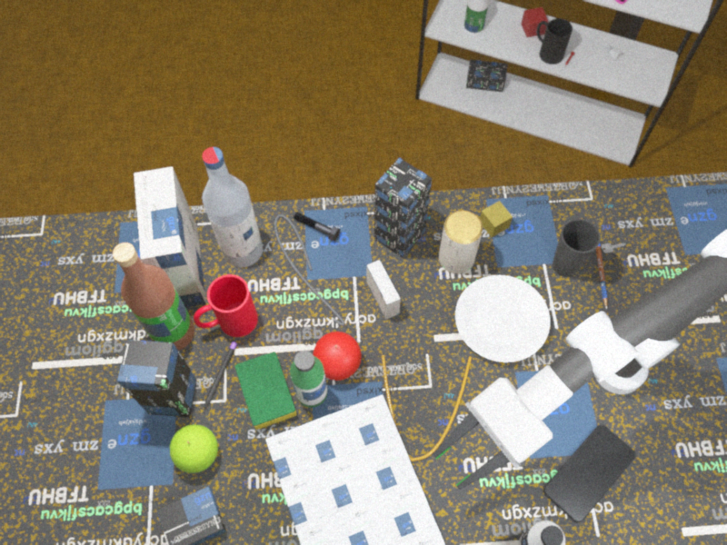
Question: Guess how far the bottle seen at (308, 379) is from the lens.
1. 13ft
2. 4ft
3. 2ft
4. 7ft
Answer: 2.

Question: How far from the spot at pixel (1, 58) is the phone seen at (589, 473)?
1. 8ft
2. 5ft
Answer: 1.

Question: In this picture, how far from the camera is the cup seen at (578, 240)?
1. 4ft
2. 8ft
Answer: 1.

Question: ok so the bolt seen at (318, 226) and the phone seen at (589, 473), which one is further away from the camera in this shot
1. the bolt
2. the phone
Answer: 1.

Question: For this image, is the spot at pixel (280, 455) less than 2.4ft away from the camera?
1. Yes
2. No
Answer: 2.

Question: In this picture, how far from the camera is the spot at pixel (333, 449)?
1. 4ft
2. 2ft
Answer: 1.

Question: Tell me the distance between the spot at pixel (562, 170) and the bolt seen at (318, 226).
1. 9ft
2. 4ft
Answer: 2.

